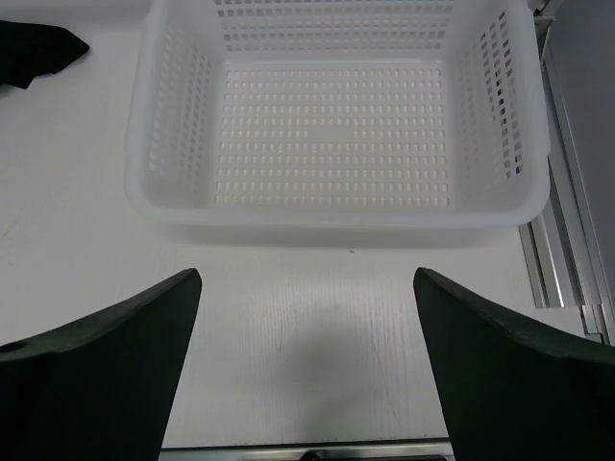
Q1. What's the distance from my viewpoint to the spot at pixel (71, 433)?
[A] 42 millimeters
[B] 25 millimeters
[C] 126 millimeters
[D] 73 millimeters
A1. [D]

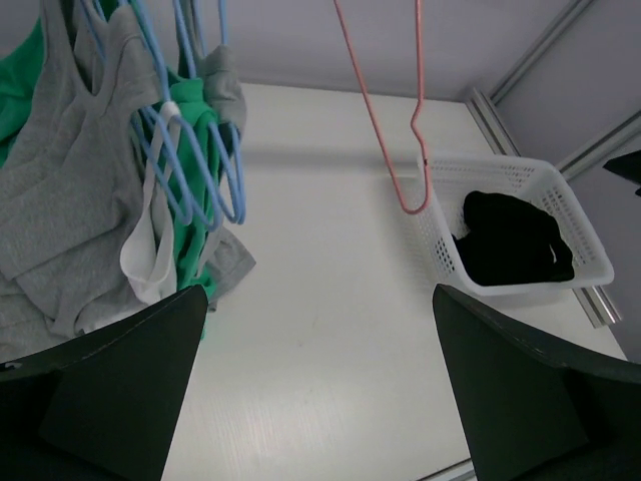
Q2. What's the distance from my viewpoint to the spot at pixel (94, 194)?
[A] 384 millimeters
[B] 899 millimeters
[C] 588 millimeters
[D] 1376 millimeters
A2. [A]

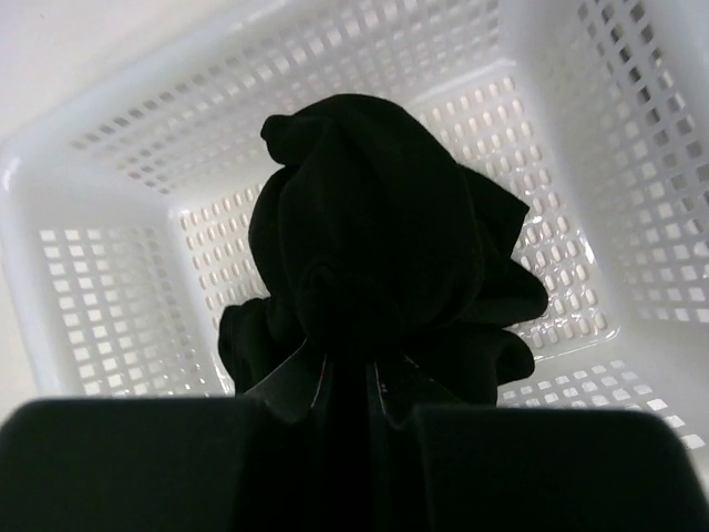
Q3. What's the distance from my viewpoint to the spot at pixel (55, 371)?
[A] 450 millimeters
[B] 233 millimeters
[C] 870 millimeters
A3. [B]

